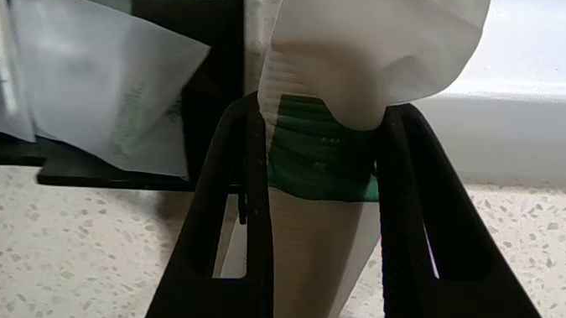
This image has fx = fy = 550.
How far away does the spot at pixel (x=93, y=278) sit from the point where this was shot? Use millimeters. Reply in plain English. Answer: The range from the camera to the spot at pixel (x=93, y=278) is 284 millimeters.
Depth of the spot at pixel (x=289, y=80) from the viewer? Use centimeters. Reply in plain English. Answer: The spot at pixel (x=289, y=80) appears at a camera distance of 13.0 centimeters.
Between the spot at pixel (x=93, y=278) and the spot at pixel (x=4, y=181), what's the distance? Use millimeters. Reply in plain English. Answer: distance from the spot at pixel (x=93, y=278) to the spot at pixel (x=4, y=181) is roughly 66 millimeters
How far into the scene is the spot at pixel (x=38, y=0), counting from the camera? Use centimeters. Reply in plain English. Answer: Seen from the camera, the spot at pixel (x=38, y=0) lies at a depth of 20.2 centimeters.
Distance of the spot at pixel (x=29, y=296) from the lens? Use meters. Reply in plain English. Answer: The distance between the lens and the spot at pixel (x=29, y=296) is 0.290 meters.
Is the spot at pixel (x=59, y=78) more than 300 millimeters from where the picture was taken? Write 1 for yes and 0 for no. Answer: 0
